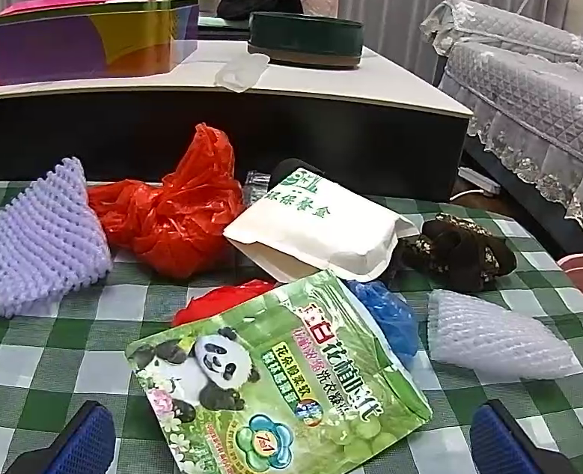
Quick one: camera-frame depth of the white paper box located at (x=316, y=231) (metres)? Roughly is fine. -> Estimated at 0.28 m.
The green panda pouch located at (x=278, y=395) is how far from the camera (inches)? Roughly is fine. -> Approximately 8 in.
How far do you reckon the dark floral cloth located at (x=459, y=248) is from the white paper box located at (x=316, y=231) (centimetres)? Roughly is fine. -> Estimated: 11 cm.
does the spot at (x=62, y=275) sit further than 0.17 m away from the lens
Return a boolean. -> True
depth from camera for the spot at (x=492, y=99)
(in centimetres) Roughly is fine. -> Somewhere near 130 cm.
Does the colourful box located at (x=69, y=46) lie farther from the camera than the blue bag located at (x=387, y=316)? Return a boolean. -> True
